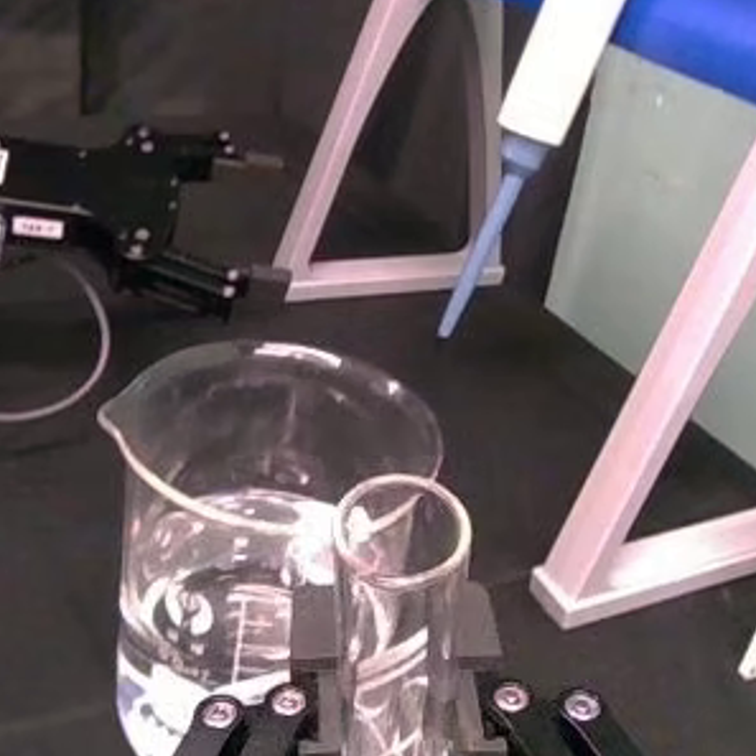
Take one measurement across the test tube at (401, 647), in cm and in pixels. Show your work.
Real span ≈ 1.5 cm
Edge pixels: (342, 647), (454, 647)
Apparent span = 454 - 342 = 112 px
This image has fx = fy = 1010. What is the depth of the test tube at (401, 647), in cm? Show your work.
Distance from the camera = focal length · real span / apparent span = 1010 · 1.5 / 112 = 13.5 cm
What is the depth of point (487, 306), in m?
0.642
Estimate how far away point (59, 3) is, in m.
0.816
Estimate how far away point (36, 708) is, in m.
0.331
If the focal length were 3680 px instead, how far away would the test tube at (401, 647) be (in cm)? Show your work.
Distance from the camera = focal length · real span / apparent span = 3680 · 1.5 / 112 = 49.3 cm
